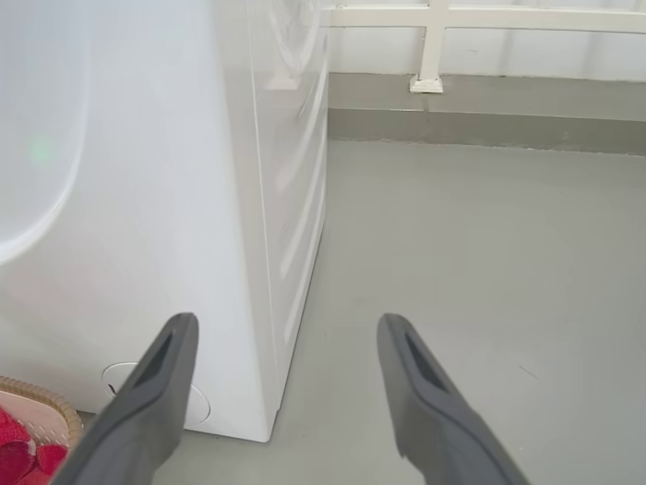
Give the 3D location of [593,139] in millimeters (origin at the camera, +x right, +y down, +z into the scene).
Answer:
(551, -209, 1015)

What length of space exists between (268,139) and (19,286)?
238 mm

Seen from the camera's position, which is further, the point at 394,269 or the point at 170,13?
the point at 394,269

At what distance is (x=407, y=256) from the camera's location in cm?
74.7

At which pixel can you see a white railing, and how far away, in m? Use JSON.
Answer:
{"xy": [439, 15], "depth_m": 1.041}

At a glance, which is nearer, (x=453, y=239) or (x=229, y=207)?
(x=229, y=207)

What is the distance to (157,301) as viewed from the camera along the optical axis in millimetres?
336

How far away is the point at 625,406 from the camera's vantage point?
525mm

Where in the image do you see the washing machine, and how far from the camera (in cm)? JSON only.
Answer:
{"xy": [99, 152], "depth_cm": 26.6}

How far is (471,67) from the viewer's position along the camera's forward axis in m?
1.209

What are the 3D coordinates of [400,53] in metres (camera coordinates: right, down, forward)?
(0.177, -0.448, 1.158)

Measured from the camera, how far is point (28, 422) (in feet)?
1.230

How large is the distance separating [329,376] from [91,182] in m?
0.372

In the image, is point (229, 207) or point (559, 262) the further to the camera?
point (559, 262)

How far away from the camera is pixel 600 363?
576mm

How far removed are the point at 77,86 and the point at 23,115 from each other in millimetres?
52

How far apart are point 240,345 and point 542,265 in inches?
21.57

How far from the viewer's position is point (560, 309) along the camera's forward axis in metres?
0.651

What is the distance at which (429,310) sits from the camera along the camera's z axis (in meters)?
0.647
